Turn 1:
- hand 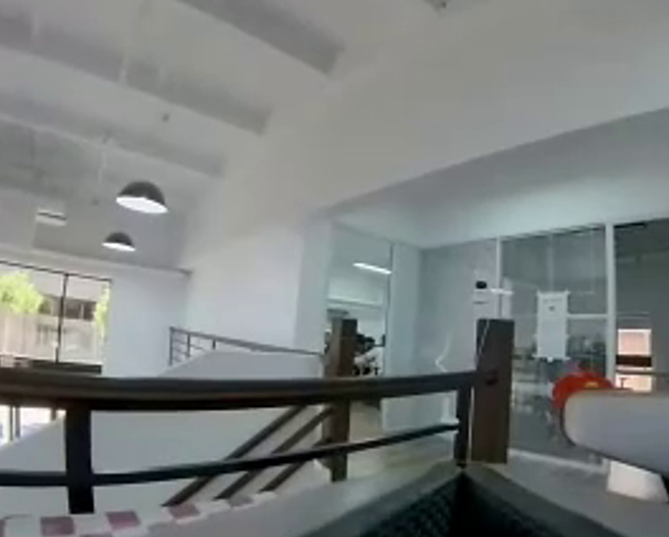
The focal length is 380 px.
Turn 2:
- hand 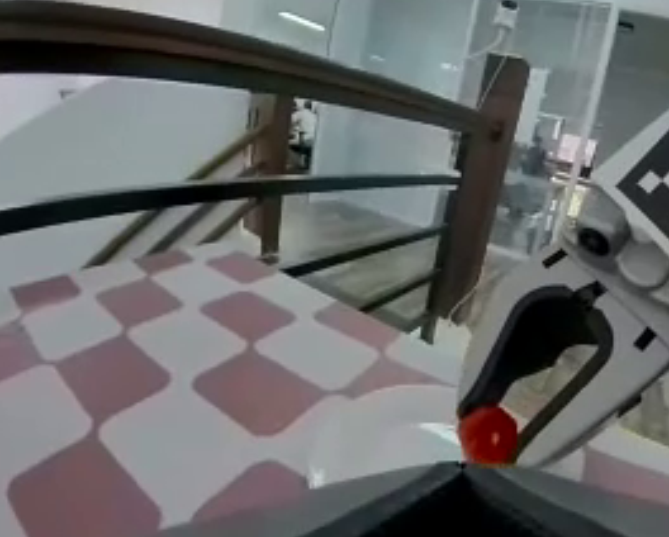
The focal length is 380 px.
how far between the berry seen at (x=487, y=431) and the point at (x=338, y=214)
3.9 m
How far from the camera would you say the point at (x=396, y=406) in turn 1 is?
4.4 m
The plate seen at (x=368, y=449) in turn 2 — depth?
0.2 m
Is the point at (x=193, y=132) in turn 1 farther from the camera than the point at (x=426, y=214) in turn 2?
yep
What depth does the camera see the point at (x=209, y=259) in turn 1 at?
6.3 m
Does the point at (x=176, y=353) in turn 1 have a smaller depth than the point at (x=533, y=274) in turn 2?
nope
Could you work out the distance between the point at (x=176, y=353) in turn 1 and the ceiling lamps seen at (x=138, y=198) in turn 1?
3.4 m
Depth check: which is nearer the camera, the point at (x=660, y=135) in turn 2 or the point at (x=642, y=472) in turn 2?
the point at (x=660, y=135) in turn 2
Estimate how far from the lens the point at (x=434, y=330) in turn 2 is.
1.5 m
